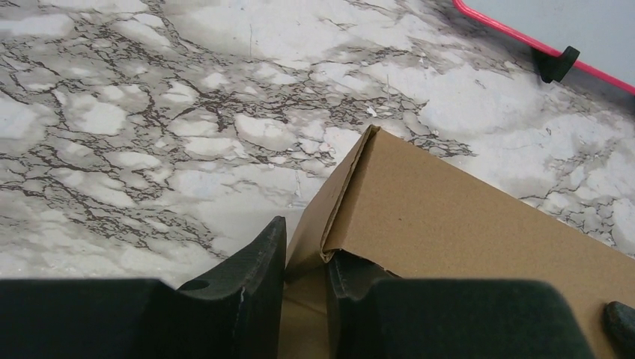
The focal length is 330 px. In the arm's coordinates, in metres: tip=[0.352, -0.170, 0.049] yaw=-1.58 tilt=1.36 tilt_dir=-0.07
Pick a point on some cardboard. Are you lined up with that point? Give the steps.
Cardboard: at (400, 209)
Where the gripper would land, going straight down: (304, 224)
Gap right in the image ≈ 0.014 m
Gap up in the image ≈ -0.014 m, after correcting for the viewing angle (in raw pixels, the point is above the landing spot)
Image right, in the arm's axes = (cos(yaw), sin(yaw)) = (cos(-1.58), sin(-1.58)) = (-0.009, -1.000)
Image up, in the arm's axes = (-sin(yaw), cos(yaw)) = (1.000, -0.009)
Move = gap right · image right + gap up · image up = 0.014 · (-0.009, -1.000) + (-0.014) · (1.000, -0.009) = (-0.014, -0.014) m
New position = tip + move = (0.352, -0.170) + (-0.014, -0.014) = (0.338, -0.184) m
Distance to move = √((-0.014)² + (-0.014)²) = 0.01980 m
Lined up (within 0.02 m)? 0.01980 < 0.02, so yes
